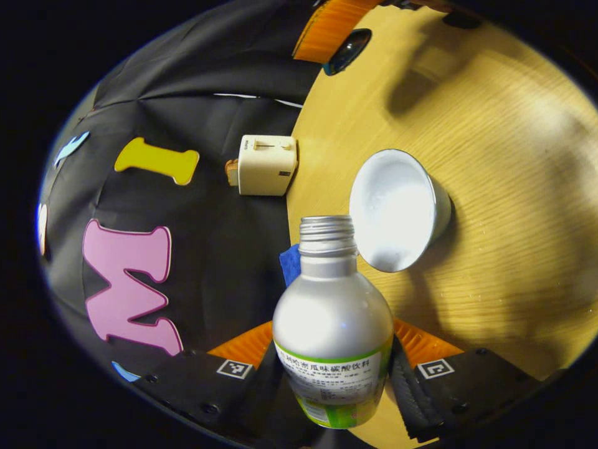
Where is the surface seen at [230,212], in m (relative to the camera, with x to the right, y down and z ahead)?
(-0.201, -0.038, 0.557)

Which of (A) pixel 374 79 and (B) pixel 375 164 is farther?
(A) pixel 374 79

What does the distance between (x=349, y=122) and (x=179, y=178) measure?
51.4cm

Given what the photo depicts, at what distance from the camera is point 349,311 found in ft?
0.24

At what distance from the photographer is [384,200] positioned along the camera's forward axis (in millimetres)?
119

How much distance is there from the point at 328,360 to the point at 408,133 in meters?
0.18

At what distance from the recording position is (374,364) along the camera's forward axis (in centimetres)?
6.5

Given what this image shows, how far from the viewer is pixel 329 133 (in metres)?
0.32

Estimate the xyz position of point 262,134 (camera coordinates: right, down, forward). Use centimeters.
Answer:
(-12.9, -32.5, 57.6)

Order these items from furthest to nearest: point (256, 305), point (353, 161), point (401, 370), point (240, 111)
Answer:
1. point (240, 111)
2. point (256, 305)
3. point (353, 161)
4. point (401, 370)

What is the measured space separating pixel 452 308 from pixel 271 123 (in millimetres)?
680

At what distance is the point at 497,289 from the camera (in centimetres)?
6.1

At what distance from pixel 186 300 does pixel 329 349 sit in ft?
1.47

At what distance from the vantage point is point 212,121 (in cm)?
59.5

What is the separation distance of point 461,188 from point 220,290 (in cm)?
50.1

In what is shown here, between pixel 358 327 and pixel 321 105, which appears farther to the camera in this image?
pixel 321 105

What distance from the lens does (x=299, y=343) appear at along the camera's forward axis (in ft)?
0.23

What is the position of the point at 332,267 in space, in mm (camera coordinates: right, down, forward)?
(14, 21, 82)

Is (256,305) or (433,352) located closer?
(433,352)

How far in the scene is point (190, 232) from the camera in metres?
0.47

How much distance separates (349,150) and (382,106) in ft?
0.29

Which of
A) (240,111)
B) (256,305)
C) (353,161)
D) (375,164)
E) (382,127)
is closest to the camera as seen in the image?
(375,164)

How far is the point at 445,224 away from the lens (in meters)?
0.09
